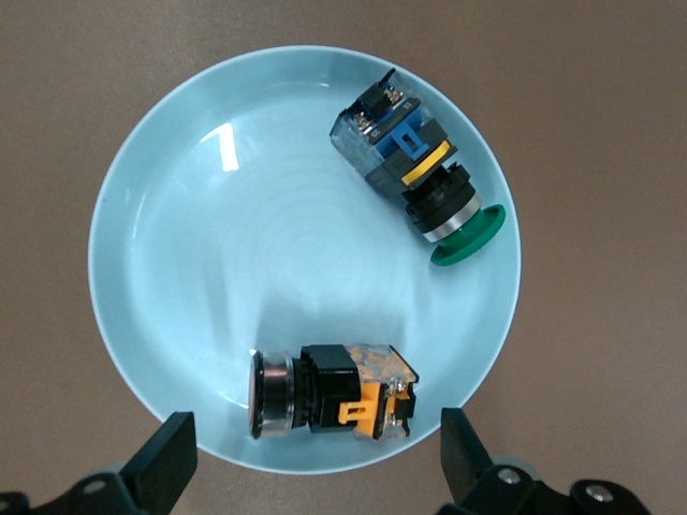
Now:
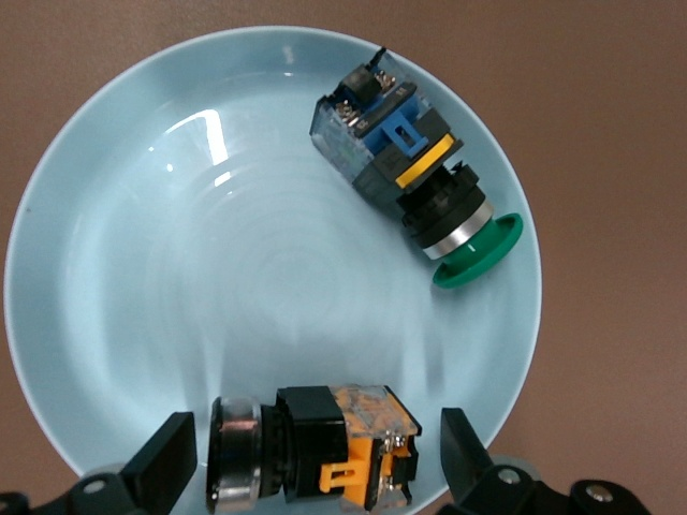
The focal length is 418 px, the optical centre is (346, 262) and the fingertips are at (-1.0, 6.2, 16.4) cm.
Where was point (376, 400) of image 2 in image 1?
[382, 356]
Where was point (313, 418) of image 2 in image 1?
[333, 368]
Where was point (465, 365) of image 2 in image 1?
[456, 330]
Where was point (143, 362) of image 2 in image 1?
[193, 323]
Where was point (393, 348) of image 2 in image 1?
[397, 314]
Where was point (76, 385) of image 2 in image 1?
[142, 341]
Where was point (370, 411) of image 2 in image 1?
[378, 364]
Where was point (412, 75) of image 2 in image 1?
[417, 90]
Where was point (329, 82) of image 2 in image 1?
[345, 89]
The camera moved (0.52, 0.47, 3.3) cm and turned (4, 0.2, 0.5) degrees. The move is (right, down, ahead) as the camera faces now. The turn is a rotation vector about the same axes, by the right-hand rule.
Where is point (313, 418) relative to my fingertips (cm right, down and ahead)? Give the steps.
Match in image 1: (333, 368)
Lens distortion: small
Corrected for the turn = (333, 368) rotated by (-4, -0.2, -0.5) degrees = (332, 400)
Parallax in x = 332 - 313 = 19 px
Pixels from centre = 332 - 346 = -14 px
Depth = (focal length * move right - pixels from centre * move ahead) / parallax = (418 * 0.52 - (-14) * 3.3) / 19 = (217.36 - (-46.2)) / 19 = 263.56 / 19 = 13.9 cm
Right of the camera = (x - centre x) * depth / focal length = (313 - 346) * 13.9 / 418 = -1.1 cm
Down from the camera = (y - centre y) * depth / focal length = (418 - 262) * 13.9 / 418 = 5.2 cm
From the fingertips = (right, down, depth) - fingertips = (-1.1, 5.2, 13.9) - (-1.0, 6.2, 16.4) = (-0.1, -1.0, -2.5) cm
Would closing now pinch that exact spot? maybe
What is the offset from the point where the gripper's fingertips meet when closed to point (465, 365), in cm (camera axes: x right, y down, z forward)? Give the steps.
Match in image 1: (456, 330)
Lens distortion: small
Corrected for the turn = (456, 330) rotated by (-4, -0.2, -0.5) degrees = (457, 359)
Parallax in x = 457 - 465 = -8 px, too small to triangulate
Depth by eye ≈ 17.1 cm
Right of the camera = (x - centre x) * depth / focal length = (465 - 346) * 17.1 / 418 = 4.9 cm
Down from the camera = (y - centre y) * depth / focal length = (365 - 262) * 17.1 / 418 = 4.2 cm
From the fingertips = (right, down, depth) - fingertips = (4.9, 4.2, 17.1) - (-1.0, 6.2, 16.4) = (5.9, -2.0, 0.7) cm
Would closing now pinch that exact spot? no
